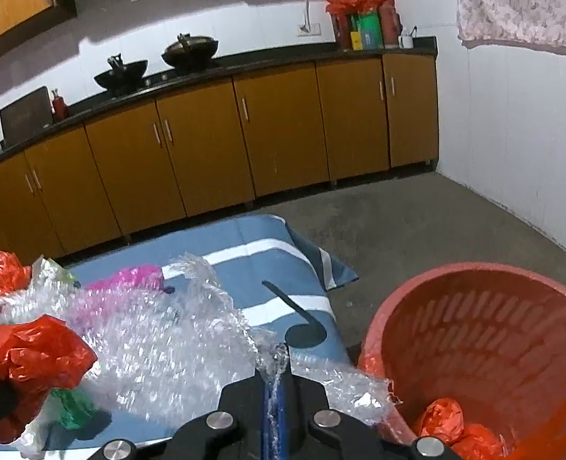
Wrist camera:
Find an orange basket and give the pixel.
column 504, row 331

